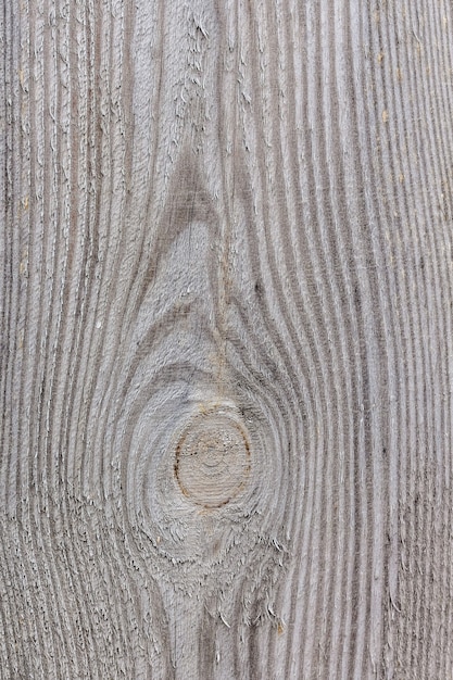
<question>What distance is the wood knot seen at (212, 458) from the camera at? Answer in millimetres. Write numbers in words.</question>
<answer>two hundred ninety-six millimetres</answer>
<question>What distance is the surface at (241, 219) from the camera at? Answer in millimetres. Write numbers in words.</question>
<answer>two hundred ninety-three millimetres</answer>
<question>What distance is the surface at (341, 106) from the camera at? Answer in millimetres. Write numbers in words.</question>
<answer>two hundred ninety-seven millimetres</answer>
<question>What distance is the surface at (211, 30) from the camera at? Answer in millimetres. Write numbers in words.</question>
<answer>two hundred ninety-one millimetres</answer>
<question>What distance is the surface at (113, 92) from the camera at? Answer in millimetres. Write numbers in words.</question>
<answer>two hundred eighty-eight millimetres</answer>
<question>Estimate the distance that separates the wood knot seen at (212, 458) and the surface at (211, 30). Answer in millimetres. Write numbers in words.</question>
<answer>one hundred eleven millimetres</answer>
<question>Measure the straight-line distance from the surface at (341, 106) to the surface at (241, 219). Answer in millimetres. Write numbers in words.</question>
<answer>forty millimetres</answer>
